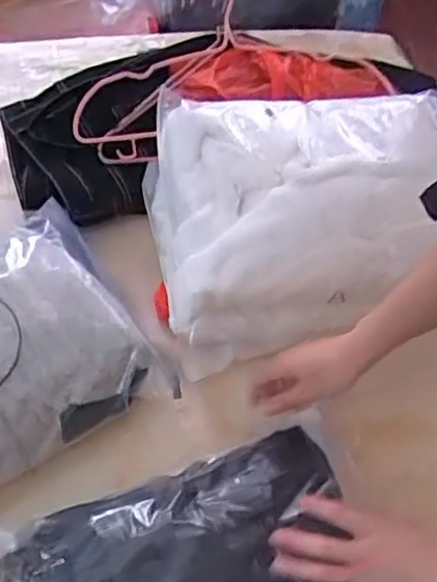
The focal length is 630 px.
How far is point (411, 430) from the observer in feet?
2.431

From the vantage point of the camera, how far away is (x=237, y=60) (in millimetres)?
852

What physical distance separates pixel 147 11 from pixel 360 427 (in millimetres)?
911

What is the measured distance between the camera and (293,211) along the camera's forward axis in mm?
679

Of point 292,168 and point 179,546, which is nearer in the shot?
point 179,546

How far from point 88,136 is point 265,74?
0.816ft

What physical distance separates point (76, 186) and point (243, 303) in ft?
0.918

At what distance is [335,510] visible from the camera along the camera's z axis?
57.6 centimetres

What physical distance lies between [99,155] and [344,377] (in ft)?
1.402

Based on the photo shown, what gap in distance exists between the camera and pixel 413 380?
764mm

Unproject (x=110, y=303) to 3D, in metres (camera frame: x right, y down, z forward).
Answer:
(-0.118, 0.014, 0.687)

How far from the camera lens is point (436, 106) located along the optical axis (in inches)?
30.00

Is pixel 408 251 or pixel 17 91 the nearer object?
pixel 408 251

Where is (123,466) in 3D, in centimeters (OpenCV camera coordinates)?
(-10.8, 19.8, 69.7)

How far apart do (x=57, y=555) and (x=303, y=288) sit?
0.362m

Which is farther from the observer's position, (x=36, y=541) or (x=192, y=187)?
(x=192, y=187)

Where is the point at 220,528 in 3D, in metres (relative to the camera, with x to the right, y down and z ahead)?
(0.002, 0.227, 0.585)

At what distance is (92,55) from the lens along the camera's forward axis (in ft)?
3.226

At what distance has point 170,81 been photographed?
0.846 metres

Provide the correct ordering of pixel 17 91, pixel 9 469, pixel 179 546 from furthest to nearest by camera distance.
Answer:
pixel 17 91
pixel 9 469
pixel 179 546

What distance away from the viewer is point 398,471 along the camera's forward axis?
71.4 cm

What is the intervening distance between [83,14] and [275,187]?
723 mm

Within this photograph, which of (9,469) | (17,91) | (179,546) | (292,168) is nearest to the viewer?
(179,546)
